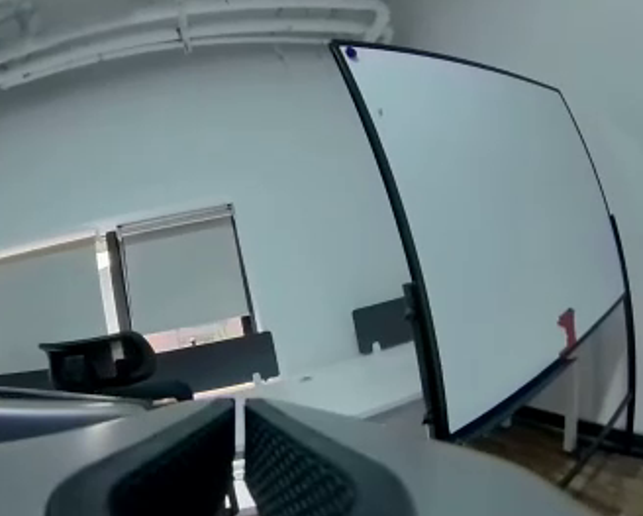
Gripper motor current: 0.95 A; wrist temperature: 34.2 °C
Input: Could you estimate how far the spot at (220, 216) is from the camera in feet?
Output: 5.5 feet
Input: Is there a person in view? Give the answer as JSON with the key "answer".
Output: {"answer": "no"}
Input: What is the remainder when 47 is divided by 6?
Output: The remainder is 5
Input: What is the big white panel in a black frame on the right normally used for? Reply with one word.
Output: Writing
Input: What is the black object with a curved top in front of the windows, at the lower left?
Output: An office chair
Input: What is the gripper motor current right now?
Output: The gripper motor current is 0.95 A.
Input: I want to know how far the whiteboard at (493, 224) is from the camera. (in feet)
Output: 2.2 feet
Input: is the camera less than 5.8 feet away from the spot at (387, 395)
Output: yes
